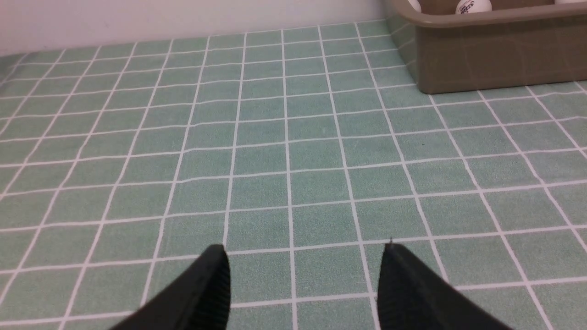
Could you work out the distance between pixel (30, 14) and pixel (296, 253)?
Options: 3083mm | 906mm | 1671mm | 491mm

491mm

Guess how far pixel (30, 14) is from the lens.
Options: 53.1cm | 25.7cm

53.1cm

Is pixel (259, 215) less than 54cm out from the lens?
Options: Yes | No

Yes

